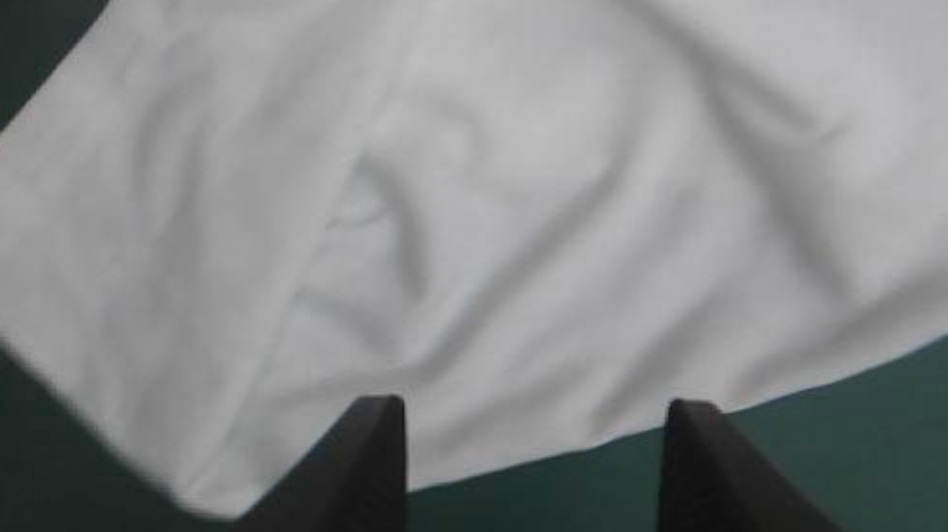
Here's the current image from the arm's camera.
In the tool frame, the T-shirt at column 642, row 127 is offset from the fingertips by 3.2 centimeters to the right, 0.2 centimeters up and 15.9 centimeters forward.
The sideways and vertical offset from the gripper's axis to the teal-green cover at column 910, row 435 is 10.9 centimeters to the right and 8.1 centimeters down.
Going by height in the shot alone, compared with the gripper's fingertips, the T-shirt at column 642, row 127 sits higher.
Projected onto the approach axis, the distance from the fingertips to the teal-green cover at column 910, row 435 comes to 12.9 centimeters.
